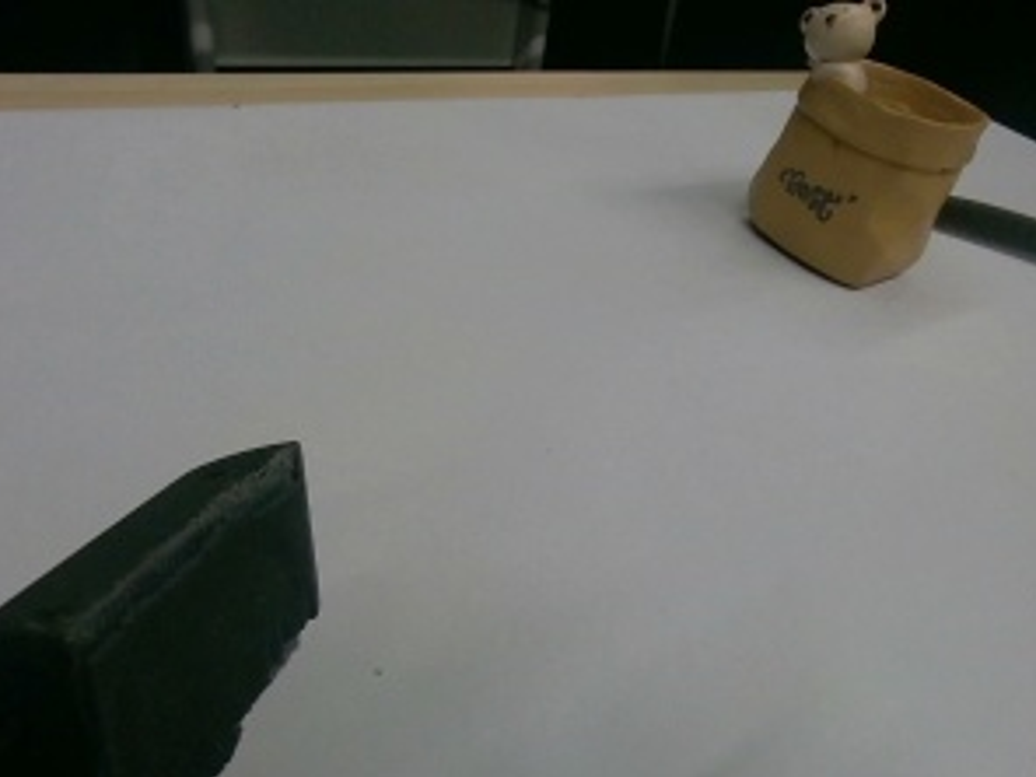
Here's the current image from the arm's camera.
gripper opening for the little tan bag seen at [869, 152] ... 7 centimeters
